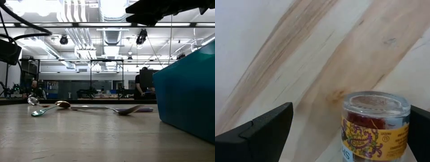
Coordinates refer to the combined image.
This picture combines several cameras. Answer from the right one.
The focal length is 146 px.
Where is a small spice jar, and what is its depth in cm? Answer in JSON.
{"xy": [374, 128], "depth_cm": 7.4}
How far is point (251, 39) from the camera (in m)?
0.102
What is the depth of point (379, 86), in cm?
11.0
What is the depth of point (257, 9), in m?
0.098
